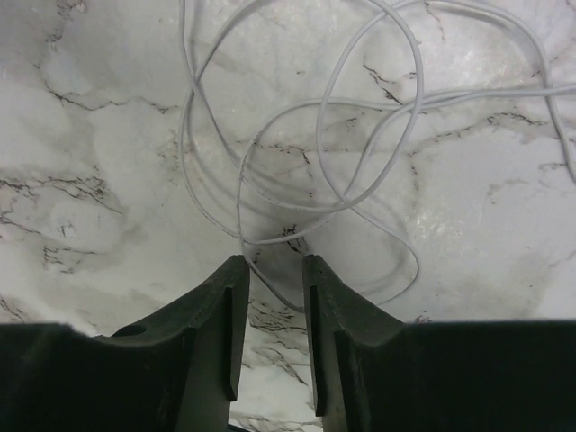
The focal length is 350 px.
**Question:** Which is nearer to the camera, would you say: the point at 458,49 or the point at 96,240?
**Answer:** point at 458,49

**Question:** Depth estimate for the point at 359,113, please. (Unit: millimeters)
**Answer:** 131

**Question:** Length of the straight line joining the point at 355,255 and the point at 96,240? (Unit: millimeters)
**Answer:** 120

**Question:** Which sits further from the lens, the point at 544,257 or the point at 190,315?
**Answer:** point at 544,257

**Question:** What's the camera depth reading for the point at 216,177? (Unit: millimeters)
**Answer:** 147

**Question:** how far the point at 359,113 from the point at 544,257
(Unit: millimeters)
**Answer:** 96

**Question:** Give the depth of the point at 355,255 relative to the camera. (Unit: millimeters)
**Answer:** 152

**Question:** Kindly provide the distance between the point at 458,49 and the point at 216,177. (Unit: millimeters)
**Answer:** 101

